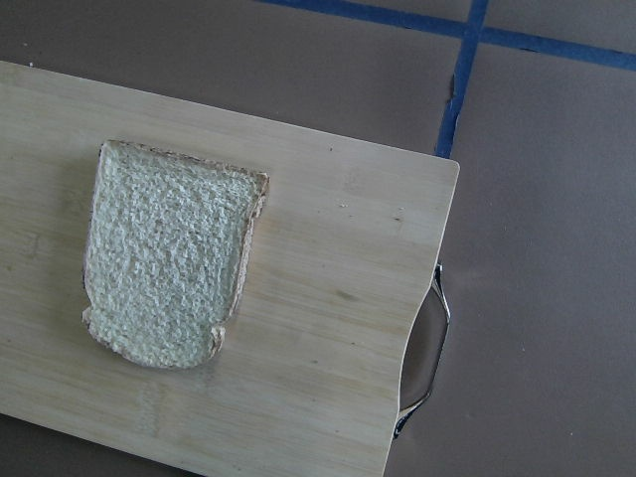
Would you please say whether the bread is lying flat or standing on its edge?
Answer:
Lying flat
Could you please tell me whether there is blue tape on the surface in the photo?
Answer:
Yes, there are strips of blue tape on the surface.
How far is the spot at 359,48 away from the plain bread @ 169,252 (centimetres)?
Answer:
18.5 centimeters.
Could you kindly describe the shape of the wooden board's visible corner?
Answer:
Slightly rounded
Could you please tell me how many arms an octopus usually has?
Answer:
An octopus usually has eight arms.
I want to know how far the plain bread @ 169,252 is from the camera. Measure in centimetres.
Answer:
30.0 centimeters.
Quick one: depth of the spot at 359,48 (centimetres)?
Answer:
30.8 centimeters.
